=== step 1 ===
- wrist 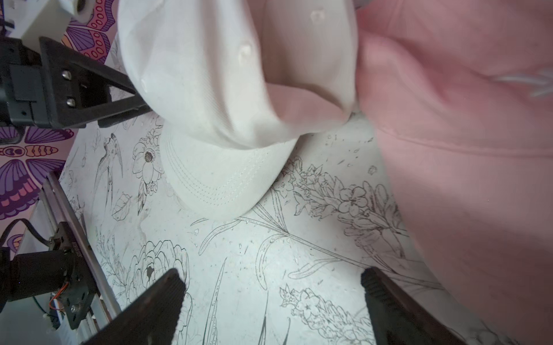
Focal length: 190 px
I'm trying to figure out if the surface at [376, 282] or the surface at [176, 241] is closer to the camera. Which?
surface at [376, 282]

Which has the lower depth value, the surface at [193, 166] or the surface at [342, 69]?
surface at [342, 69]

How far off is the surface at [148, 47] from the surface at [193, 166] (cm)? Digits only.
16.2

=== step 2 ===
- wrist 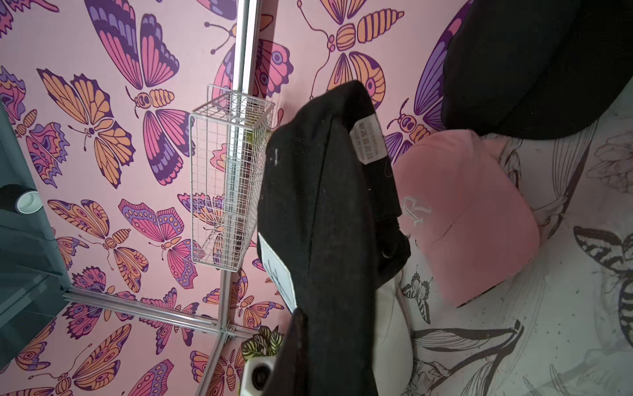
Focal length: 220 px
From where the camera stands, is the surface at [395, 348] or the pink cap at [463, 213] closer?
pink cap at [463, 213]

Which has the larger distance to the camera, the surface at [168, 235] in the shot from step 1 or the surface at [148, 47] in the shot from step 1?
surface at [168, 235] in the shot from step 1

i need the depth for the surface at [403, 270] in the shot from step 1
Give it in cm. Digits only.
12.9

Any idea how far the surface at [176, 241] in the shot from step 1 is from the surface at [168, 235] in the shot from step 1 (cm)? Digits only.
1.8

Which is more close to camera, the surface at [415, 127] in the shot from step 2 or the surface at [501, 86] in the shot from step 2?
surface at [501, 86] in the shot from step 2

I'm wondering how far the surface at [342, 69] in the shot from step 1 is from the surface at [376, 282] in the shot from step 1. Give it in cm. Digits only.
10.2

